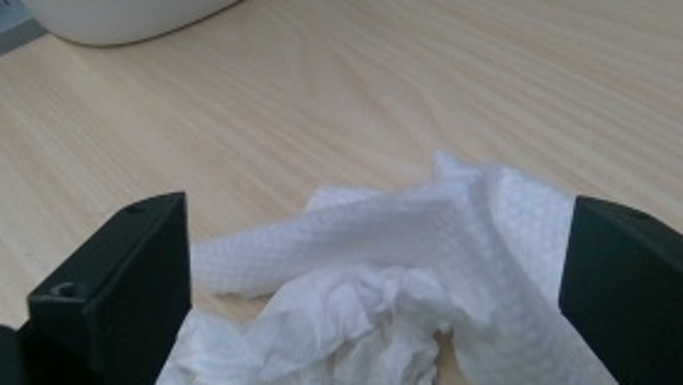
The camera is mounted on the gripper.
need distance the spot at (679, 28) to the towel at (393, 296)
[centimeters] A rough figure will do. 20 cm
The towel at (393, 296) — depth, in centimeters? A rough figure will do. 14 cm
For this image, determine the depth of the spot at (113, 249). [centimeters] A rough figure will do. 7 cm
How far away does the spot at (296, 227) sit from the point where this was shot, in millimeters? 149 mm
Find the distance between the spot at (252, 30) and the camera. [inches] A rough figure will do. 10 in
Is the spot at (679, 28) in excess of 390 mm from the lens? nope
